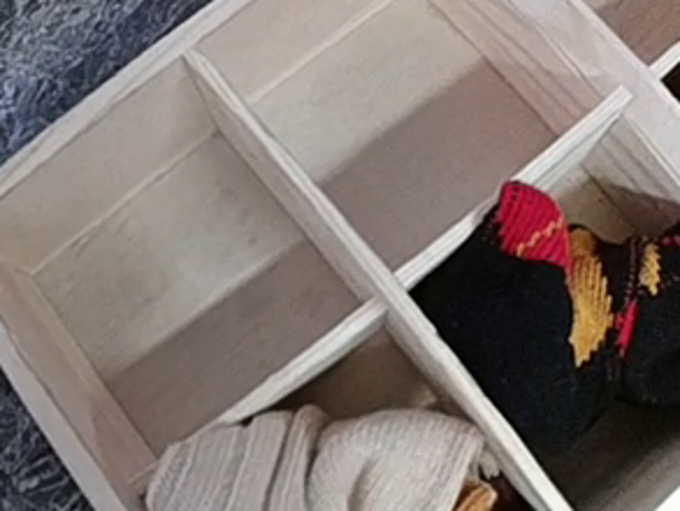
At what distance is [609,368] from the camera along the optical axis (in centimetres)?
18.1

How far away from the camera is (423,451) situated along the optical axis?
168mm

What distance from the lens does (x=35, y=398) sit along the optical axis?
6.47 inches

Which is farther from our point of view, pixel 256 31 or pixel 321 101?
pixel 321 101

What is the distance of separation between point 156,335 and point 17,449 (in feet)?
0.179

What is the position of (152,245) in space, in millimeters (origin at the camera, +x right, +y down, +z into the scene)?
(-54, -3, 223)

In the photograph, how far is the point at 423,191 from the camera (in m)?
0.225

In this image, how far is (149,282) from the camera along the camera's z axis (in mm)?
221

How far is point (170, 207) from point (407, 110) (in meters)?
0.075

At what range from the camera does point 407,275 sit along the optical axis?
16.9 cm

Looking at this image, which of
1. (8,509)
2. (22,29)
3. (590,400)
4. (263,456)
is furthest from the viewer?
(22,29)

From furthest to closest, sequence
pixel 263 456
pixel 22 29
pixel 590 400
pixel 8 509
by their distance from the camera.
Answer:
pixel 22 29, pixel 8 509, pixel 590 400, pixel 263 456

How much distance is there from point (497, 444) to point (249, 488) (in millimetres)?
53

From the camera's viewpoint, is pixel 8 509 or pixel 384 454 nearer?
pixel 384 454

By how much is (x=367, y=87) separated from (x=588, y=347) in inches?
3.93

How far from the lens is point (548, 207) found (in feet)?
0.544

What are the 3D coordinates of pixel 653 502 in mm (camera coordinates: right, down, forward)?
(71, 53, 163)

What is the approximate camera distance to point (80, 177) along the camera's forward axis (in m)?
0.196

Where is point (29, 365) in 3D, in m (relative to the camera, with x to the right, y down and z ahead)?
(-0.069, 0.025, 0.166)

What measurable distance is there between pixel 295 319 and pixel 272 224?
0.091ft

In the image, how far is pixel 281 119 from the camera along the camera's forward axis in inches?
9.04

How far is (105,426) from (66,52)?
12.5 cm

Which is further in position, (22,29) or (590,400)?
(22,29)
